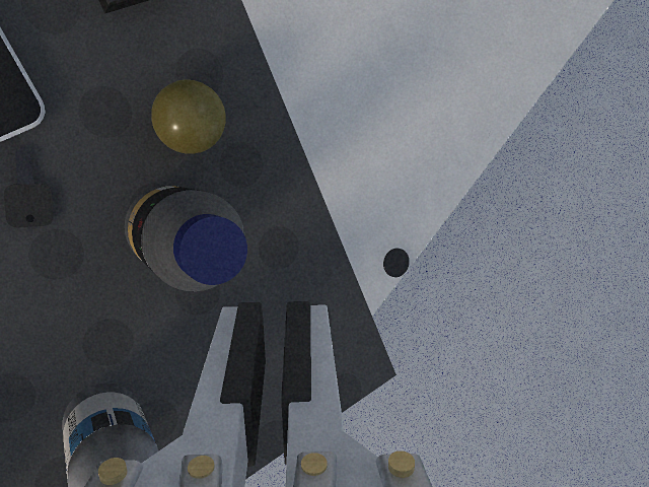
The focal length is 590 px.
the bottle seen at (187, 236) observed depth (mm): 249
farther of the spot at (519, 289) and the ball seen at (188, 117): spot at (519, 289)
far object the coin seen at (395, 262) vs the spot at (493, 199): spot at (493, 199)
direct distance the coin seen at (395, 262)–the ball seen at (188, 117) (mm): 183
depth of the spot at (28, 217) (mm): 313
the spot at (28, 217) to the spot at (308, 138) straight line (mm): 170
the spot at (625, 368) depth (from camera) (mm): 1500
